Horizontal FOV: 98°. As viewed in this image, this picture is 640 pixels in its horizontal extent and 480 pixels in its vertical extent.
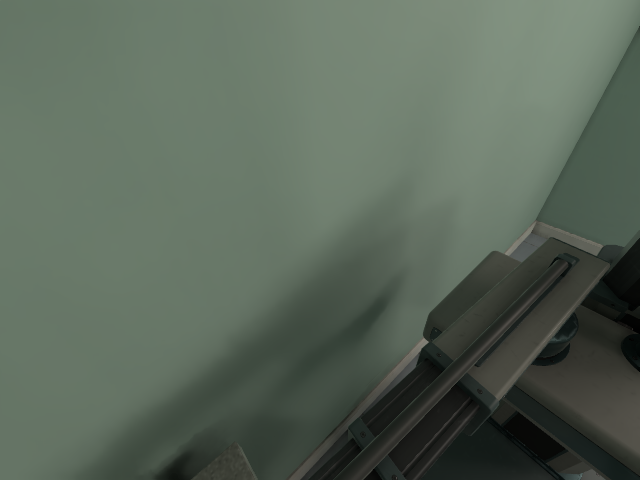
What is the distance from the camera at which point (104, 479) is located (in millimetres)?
398

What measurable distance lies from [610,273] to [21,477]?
3.024 ft

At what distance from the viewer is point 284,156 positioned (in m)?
0.340

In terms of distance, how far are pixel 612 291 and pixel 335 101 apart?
0.608 meters

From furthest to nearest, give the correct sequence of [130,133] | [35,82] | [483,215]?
[483,215]
[130,133]
[35,82]

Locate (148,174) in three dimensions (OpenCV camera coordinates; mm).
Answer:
(-156, -60, 253)

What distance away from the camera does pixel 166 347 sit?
359mm

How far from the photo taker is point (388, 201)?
548 mm

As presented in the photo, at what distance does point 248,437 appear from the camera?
0.632 m

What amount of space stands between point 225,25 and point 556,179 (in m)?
2.150

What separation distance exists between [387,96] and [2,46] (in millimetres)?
389

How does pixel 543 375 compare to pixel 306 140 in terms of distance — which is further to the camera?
pixel 543 375

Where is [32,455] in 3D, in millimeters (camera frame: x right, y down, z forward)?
(-319, 239, 308)

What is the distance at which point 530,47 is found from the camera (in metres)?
0.637

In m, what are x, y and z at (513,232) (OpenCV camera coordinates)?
(1.120, -0.043, 1.610)

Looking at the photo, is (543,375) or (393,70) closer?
(393,70)

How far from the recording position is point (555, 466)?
79.5cm

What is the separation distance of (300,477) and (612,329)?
107.6 cm

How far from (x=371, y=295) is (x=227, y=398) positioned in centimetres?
39.0

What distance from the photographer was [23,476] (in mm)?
313

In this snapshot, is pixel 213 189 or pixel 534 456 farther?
pixel 534 456

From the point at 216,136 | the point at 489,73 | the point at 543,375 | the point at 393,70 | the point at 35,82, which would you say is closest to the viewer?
the point at 35,82

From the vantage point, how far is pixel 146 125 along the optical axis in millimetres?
235
